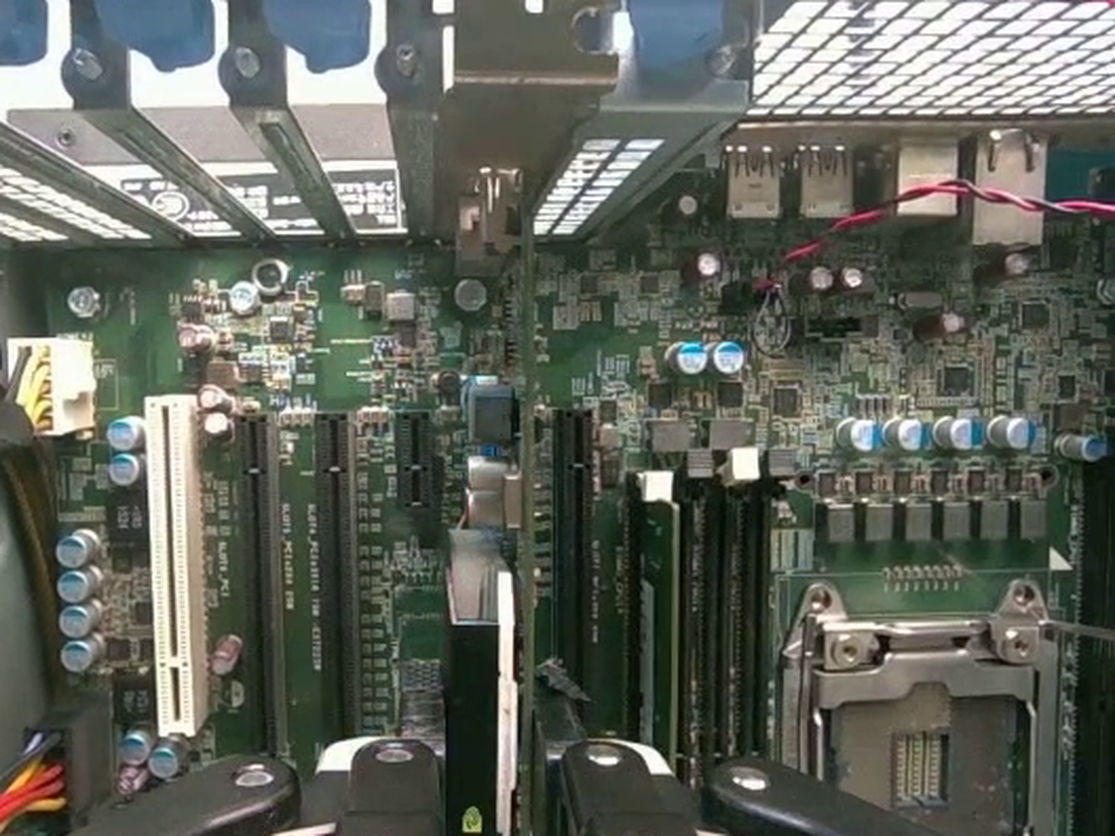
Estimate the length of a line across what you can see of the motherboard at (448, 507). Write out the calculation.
True span ≈ 27.3 cm
Edges: (59, 495), (1080, 528)
Span in the image = √((1080 − 59)² + (528 − 495)²) = 1022 px
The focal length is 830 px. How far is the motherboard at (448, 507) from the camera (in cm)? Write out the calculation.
Depth = focal length × true span / span in the image = 830 × 27.3 / 1022 = 22.2 cm
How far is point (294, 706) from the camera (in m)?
0.221
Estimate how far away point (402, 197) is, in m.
0.169
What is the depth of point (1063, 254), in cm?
21.8
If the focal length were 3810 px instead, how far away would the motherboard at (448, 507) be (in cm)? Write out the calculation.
Depth = focal length × true span / span in the image = 3810 × 27.3 / 1022 = 101.8 cm
